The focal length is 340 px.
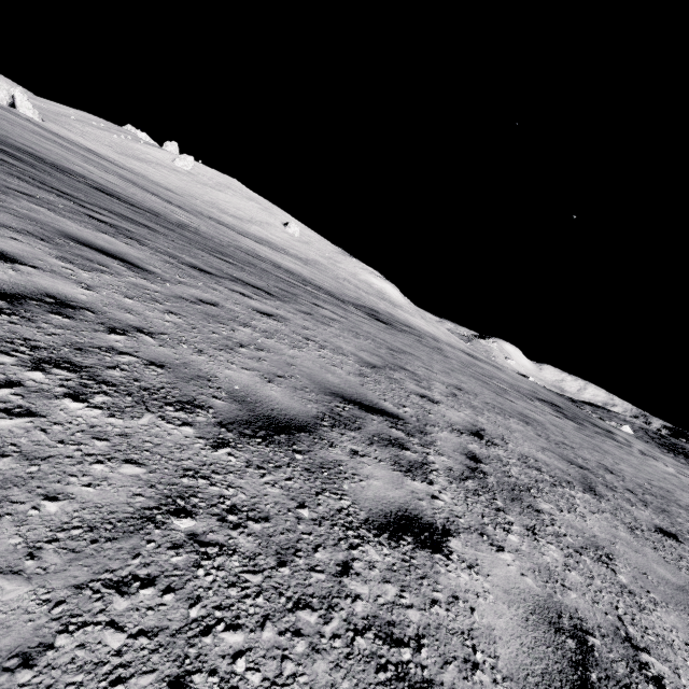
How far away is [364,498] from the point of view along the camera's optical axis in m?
2.21

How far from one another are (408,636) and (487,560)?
106 centimetres

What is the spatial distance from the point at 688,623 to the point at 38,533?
4.44 meters

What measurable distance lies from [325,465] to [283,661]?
4.15 ft

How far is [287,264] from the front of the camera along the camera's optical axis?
31688 millimetres

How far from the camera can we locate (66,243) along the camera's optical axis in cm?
431

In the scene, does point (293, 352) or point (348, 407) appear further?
point (293, 352)

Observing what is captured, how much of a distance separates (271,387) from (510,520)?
2413mm

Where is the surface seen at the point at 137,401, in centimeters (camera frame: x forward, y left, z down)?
(203, 122, 33)

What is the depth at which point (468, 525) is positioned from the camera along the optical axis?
8.35 ft

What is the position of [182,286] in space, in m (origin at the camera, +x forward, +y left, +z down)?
(5.13, 2.41, -0.86)

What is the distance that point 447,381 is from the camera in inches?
380

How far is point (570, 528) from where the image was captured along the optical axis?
352cm

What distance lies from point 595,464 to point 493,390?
5776 millimetres

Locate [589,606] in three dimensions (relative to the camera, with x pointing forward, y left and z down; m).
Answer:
(2.31, -1.64, 1.76)

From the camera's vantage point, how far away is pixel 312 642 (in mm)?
1218

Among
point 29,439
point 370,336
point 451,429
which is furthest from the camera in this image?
point 370,336

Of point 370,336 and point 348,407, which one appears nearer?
point 348,407

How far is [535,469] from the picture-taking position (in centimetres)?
509

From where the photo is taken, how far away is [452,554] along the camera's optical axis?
2.11m

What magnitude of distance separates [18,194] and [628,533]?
10219 mm

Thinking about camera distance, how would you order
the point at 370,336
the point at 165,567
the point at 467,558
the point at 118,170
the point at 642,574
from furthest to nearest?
the point at 118,170 > the point at 370,336 > the point at 642,574 > the point at 467,558 > the point at 165,567

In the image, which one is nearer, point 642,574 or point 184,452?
point 184,452
